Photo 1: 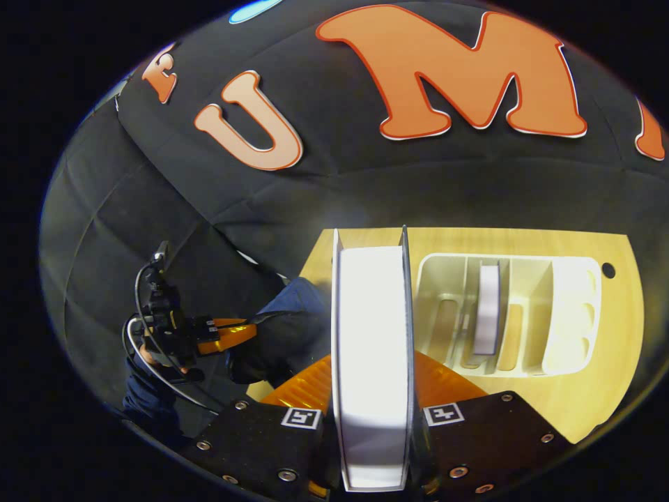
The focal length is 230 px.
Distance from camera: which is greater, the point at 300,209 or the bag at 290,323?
the point at 300,209

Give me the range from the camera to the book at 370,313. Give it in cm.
11.0 cm

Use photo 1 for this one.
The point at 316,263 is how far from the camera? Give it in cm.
83.4 cm

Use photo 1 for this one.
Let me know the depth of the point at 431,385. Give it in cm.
8.5 cm

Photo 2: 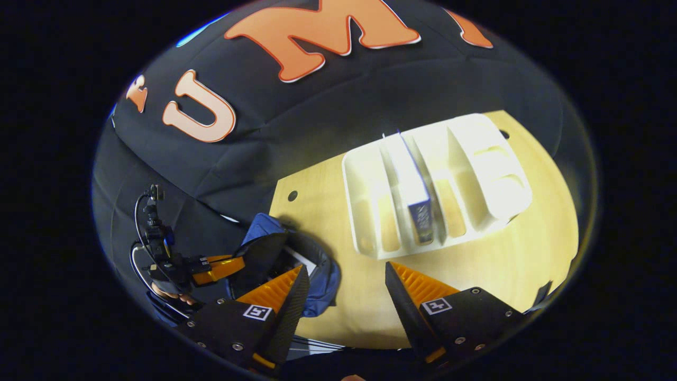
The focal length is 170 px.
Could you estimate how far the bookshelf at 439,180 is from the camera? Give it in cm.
39.8 cm

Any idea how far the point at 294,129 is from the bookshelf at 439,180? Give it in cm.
45.1 cm

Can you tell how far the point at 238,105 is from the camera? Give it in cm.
34.5 cm

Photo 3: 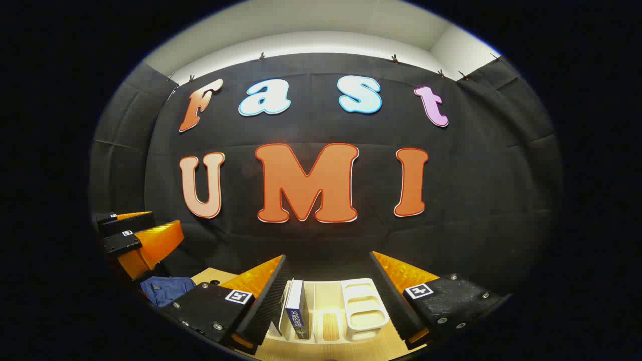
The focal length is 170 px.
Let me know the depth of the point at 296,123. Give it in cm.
60.7 cm

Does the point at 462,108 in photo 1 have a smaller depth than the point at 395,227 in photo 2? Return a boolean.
true

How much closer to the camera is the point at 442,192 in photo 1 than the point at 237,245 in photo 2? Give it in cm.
36.6 cm

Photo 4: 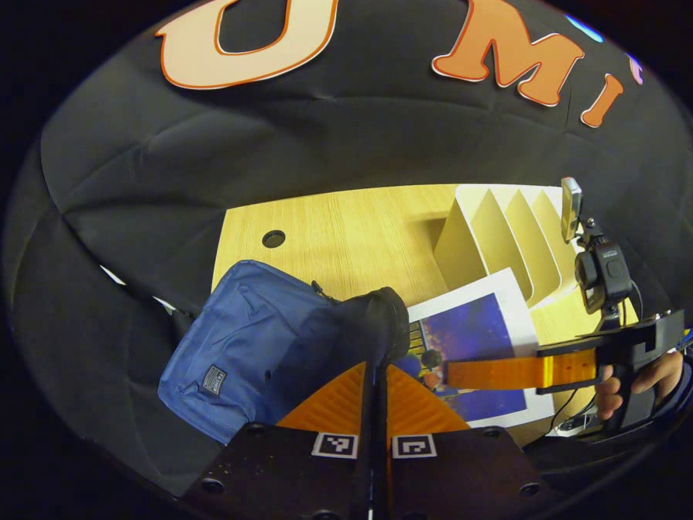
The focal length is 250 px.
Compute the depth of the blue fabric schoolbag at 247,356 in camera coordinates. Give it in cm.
31.9 cm

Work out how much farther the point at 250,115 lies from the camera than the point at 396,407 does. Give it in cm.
28.1 cm

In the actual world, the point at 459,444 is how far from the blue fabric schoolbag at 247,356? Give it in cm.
33.6 cm

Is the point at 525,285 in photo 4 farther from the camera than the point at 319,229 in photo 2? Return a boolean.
false

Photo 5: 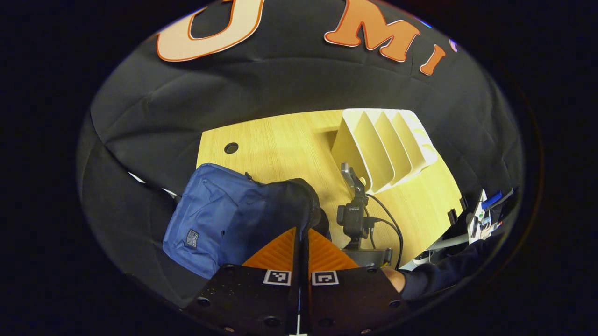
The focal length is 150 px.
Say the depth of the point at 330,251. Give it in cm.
9.7 cm

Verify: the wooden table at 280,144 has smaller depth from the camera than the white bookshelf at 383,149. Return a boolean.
false

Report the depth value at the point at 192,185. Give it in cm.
31.6 cm

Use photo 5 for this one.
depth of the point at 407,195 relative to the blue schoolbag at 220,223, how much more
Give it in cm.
16.1 cm

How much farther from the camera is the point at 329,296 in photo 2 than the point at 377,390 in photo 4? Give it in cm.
26.4 cm

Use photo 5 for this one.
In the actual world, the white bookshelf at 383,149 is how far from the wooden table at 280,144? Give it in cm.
36.5 cm

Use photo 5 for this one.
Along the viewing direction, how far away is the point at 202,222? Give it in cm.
28.5 cm

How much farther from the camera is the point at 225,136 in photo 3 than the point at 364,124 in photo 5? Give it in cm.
17.5 cm

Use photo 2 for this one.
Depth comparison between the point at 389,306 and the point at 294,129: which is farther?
the point at 294,129

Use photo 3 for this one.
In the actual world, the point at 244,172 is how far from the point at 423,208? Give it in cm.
77.5 cm

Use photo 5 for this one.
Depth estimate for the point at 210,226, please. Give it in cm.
28.8 cm

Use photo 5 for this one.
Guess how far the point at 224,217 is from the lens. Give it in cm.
31.0 cm

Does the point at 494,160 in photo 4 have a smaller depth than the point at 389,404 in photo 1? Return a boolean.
false

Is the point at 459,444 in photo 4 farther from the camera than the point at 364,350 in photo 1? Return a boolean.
false

